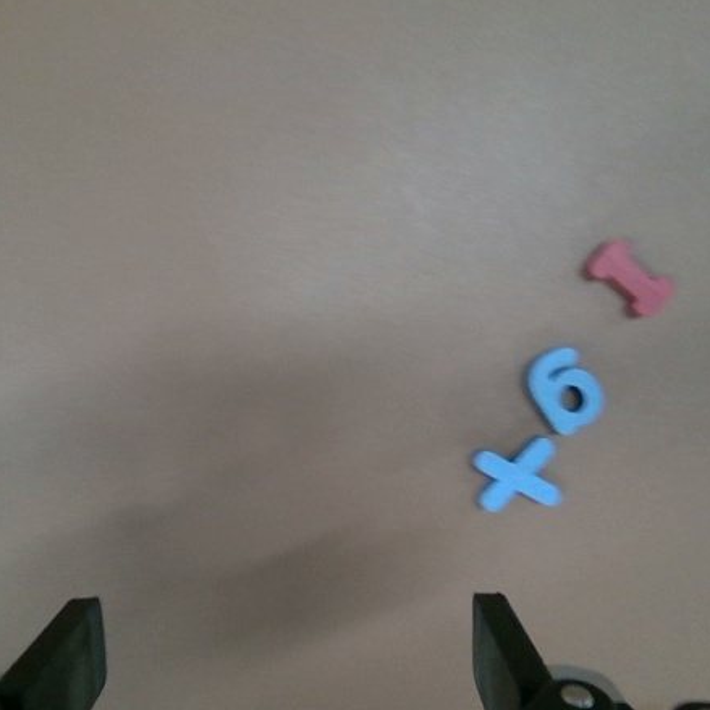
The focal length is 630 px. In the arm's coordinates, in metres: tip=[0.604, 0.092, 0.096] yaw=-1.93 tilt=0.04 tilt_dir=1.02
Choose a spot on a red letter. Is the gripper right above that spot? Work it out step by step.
Red letter: pixel (629, 277)
Going straight down, the gripper lands at: (312, 492)
Gap right in the image ≈ 0.127 m
Gap up in the image ≈ 0.088 m
Image right, in the arm's axes = (cos(yaw), sin(yaw)) = (cos(-1.93), sin(-1.93)) = (-0.352, -0.936)
Image up, in the arm's axes = (-sin(yaw), cos(yaw)) = (0.936, -0.352)
Move = gap right * image right + gap up * image up = 0.127 * (-0.352, -0.936) + 0.088 * (0.936, -0.352) = (0.038, -0.150) m
Target = tip + move = (0.604, 0.092) + (0.038, -0.150) = (0.642, -0.058) m
Distance to move = sqrt(0.038^2 + (-0.150)^2) = 0.155 m
Lined up (within 0.02 m)? 0.155 >= 0.02, so no
